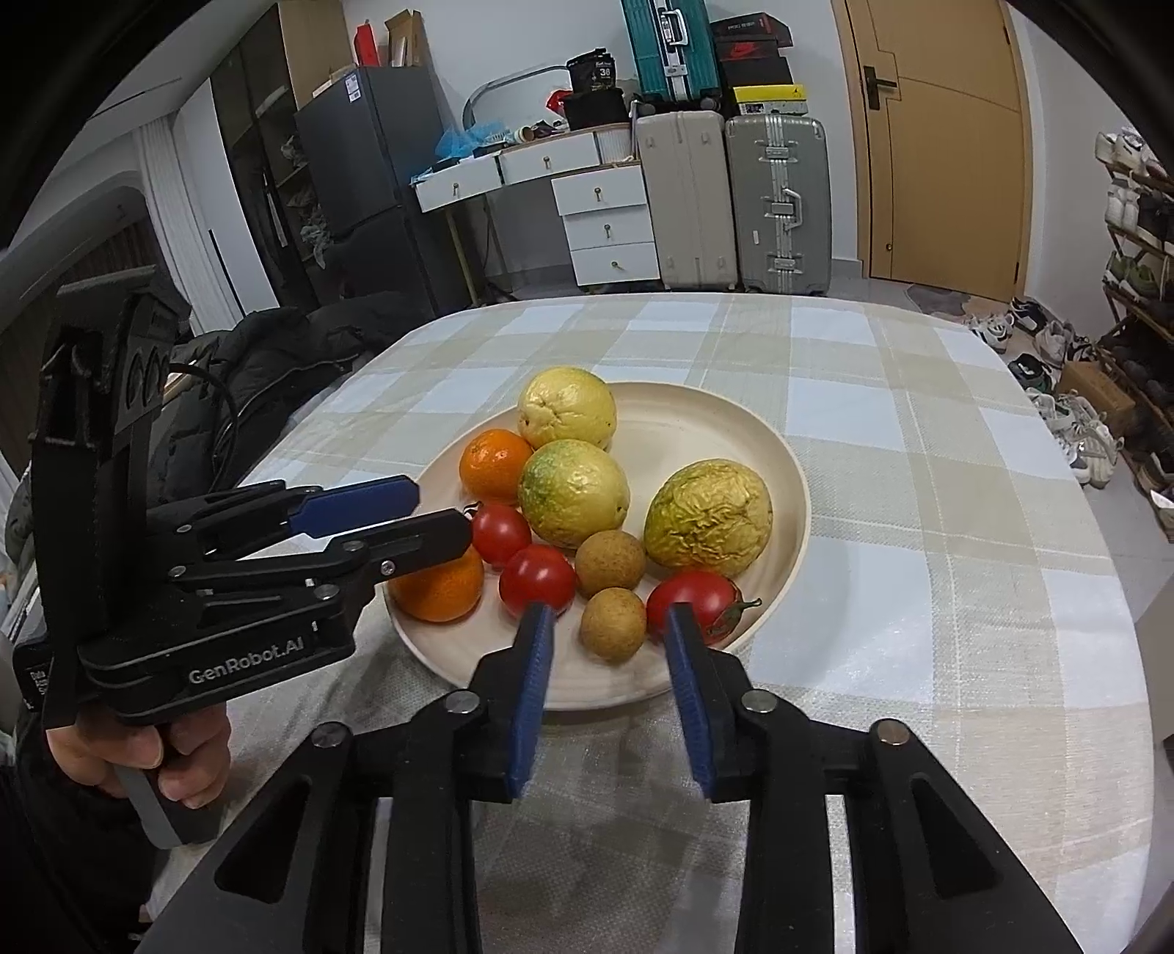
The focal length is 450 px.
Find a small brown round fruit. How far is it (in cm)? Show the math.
Position in the image: (609, 558)
Edges: (575, 567), (644, 555)
Size in the image = sqrt((644 - 575)^2 + (567 - 555)^2) = 70 px
Real size ≈ 2.7 cm
Distance from the camera = focal length * real size / size in the image = 450 * 2.7 / 70 = 17.4 cm
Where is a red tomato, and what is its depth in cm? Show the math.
Position in the image: (540, 574)
Edges: (499, 583), (575, 576)
Size in the image = sqrt((575 - 499)^2 + (583 - 576)^2) = 76 px
Real size ≈ 3.0 cm
Distance from the camera = focal length * real size / size in the image = 450 * 3.0 / 76 = 17.8 cm
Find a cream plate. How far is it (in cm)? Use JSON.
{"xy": [670, 425], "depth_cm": 25.3}
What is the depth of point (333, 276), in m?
1.919
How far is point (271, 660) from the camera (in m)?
0.083
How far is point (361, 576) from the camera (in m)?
0.120
